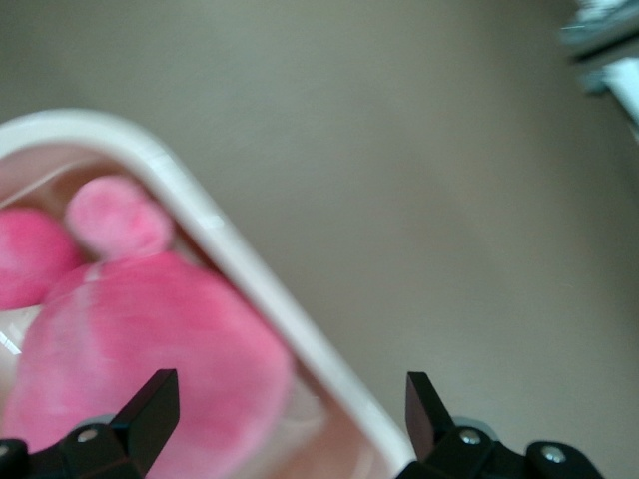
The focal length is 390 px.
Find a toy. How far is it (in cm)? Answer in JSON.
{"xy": [151, 330], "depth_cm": 22.0}
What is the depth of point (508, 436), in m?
0.437
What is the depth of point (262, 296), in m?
0.325
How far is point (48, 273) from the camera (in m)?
0.249
